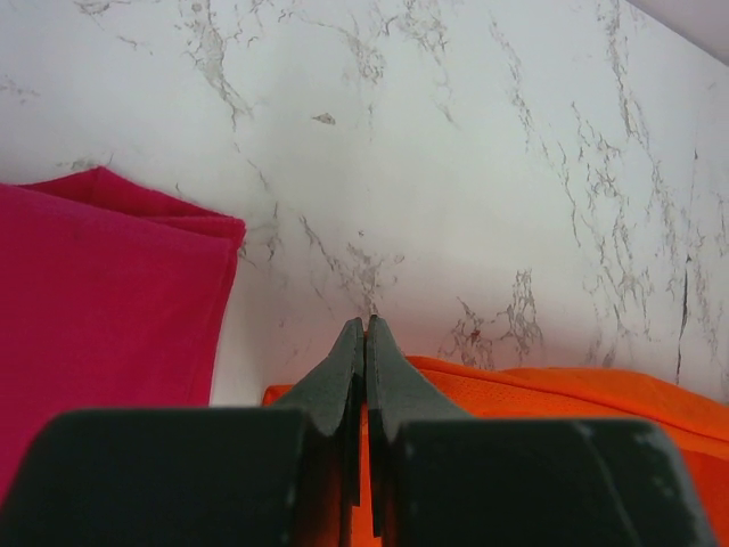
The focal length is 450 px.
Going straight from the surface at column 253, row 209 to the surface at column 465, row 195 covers 12.3 cm.
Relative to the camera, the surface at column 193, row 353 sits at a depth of 17.4 cm.
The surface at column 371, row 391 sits 8.9 cm from the camera.
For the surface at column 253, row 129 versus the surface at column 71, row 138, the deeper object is the surface at column 253, row 129.
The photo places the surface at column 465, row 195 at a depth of 26.3 cm.
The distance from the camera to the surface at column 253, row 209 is 21.6 cm.
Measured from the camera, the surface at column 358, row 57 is 24.2 cm away.
